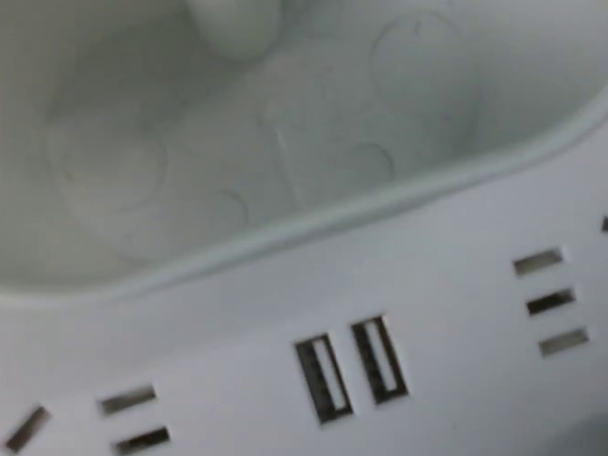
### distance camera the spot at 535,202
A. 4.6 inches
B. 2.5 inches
A

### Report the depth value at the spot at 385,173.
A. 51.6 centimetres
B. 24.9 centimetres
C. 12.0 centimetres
C

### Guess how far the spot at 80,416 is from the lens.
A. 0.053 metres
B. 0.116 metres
B

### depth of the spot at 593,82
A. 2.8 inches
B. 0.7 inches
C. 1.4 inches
A

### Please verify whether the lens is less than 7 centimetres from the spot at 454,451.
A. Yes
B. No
B

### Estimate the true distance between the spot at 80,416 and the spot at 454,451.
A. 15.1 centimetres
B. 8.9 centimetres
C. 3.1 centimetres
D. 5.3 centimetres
D

